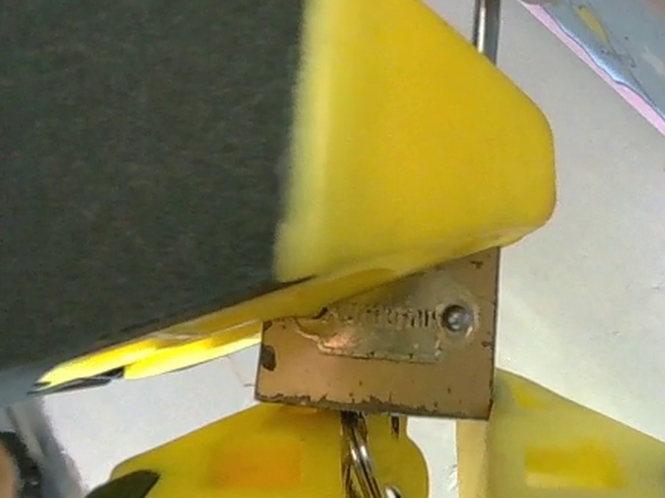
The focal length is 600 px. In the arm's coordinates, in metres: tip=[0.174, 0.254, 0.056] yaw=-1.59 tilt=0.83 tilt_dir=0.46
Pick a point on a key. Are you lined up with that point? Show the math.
Key: pixel (379, 495)
Where the gripper would land if it went straight down: (413, 405)
Error right in the picture ~ 0.000 m
Error up in the picture ~ -0.012 m
Picture right, in the arm's axes = (cos(yaw), sin(yaw)) = (cos(-1.59), sin(-1.59)) = (-0.019, -1.000)
Picture up, in the arm's axes = (-sin(yaw), cos(yaw)) = (1.000, -0.019)
Move = error right * picture right + error up * picture up = 0.000 * (-0.019, -1.000) + (-0.012) * (1.000, -0.019) = (-0.012, 0.000) m
Goal = tip + move = (0.174, 0.254) + (-0.012, 0.000) = (0.162, 0.254) m
Distance to move = sqrt((-0.012)**2 + 0.000**2) = 0.012 m
Lined up (within 0.02 m)? 0.012 < 0.02, so yes
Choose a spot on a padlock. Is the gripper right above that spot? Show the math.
Padlock: pixel (387, 352)
Where the gripper would land if it went straight down: (413, 405)
Error right in the picture ~ 0.008 m (measured in the arm's xy plane; from this camera angle, the point appears left of the landing spot)
Error up in the picture ~ 0.008 m
Picture right, in the arm's axes = (cos(yaw), sin(yaw)) = (cos(-1.59), sin(-1.59)) = (-0.019, -1.000)
Picture up, in the arm's axes = (-sin(yaw), cos(yaw)) = (1.000, -0.019)
Move = error right * picture right + error up * picture up = 0.008 * (-0.019, -1.000) + 0.008 * (1.000, -0.019) = (0.008, -0.008) m
Goal = tip + move = (0.174, 0.254) + (0.008, -0.008) = (0.182, 0.246) m
Distance to move = sqrt(0.008**2 + (-0.008)**2) = 0.011 m
Lined up (within 0.02 m)? 0.011 < 0.02, so yes
